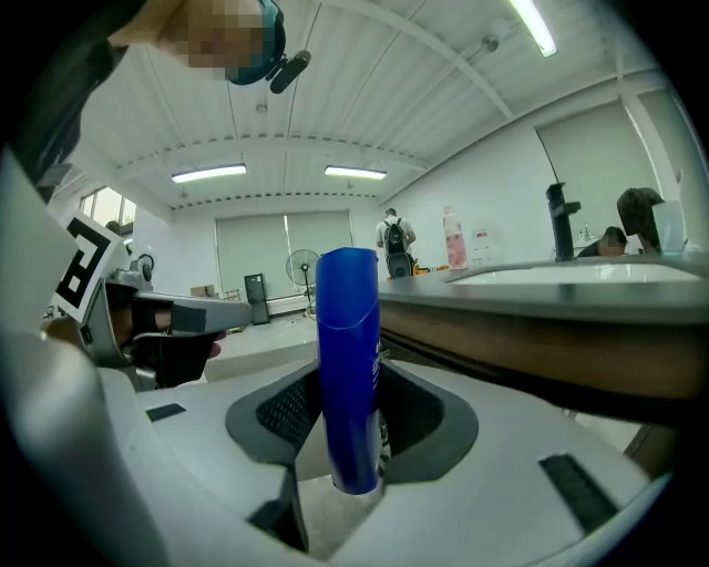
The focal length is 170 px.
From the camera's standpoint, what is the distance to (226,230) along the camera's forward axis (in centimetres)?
328.8

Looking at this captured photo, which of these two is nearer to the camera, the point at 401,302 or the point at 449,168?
the point at 401,302

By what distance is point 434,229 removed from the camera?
10.565ft

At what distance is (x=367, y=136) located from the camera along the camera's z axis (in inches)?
82.39

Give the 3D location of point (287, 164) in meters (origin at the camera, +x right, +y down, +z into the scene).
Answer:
(-1.192, -2.085, 2.486)

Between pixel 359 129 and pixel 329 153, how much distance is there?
22.96 inches

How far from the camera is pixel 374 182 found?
3.632 m

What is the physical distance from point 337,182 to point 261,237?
220.6cm

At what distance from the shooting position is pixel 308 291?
3.603m

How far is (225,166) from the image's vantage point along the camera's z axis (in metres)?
1.693

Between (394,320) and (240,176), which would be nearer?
(394,320)

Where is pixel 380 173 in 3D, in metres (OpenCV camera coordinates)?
(0.475, -1.968, 2.695)

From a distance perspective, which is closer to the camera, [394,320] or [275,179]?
[394,320]

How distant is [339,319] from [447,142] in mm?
3643

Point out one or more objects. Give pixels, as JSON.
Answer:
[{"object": "faucet", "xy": [557, 223]}]

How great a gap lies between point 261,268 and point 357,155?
3158 mm

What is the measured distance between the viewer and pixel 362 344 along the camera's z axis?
0.086 metres

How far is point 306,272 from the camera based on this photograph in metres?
3.517
